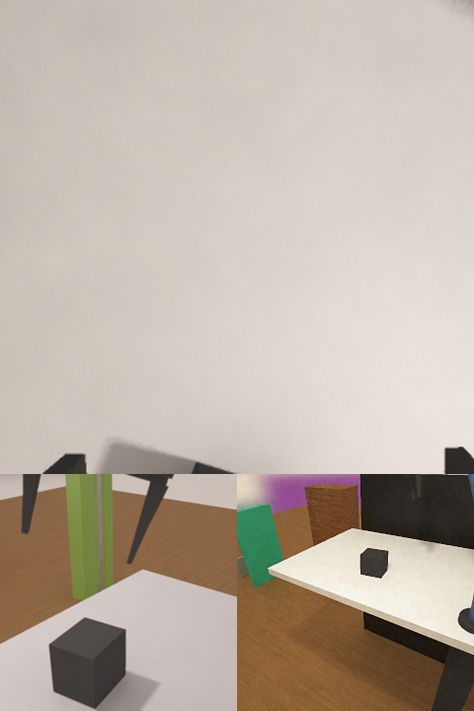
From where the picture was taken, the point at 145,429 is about 400 millimetres away.
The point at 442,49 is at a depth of 429 millimetres.
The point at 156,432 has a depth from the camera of 401 millimetres.
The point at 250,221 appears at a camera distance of 410 millimetres.
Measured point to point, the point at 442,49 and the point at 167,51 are 174 millimetres apart.
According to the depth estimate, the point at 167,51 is 402 millimetres from the camera.
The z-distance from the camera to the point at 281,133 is 413 millimetres.
